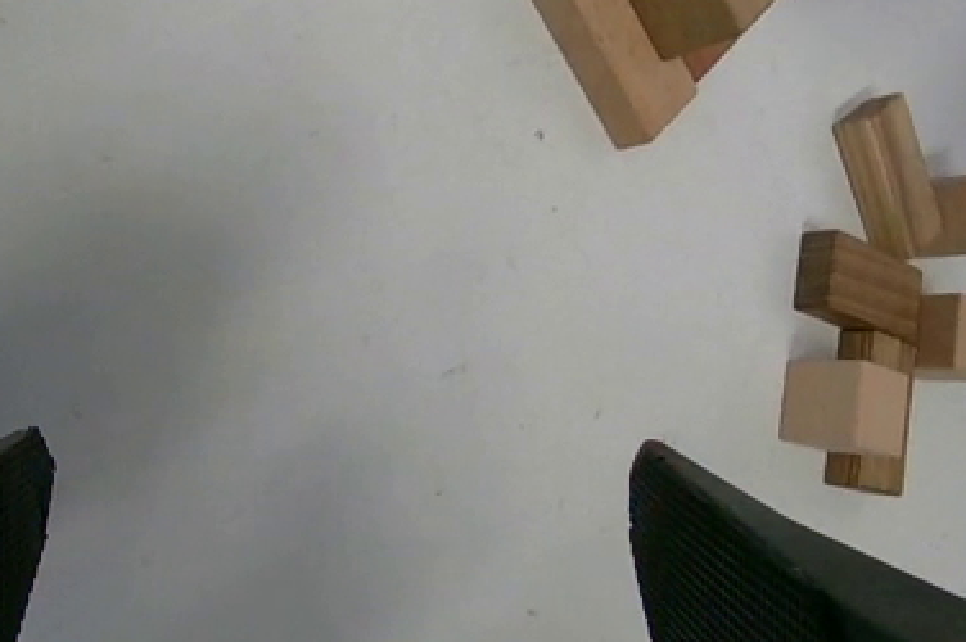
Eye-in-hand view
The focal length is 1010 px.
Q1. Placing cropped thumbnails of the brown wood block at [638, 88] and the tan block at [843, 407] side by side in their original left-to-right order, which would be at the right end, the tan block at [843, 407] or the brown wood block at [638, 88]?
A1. the tan block

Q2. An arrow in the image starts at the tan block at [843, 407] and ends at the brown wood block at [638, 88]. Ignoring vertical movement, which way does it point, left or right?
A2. left

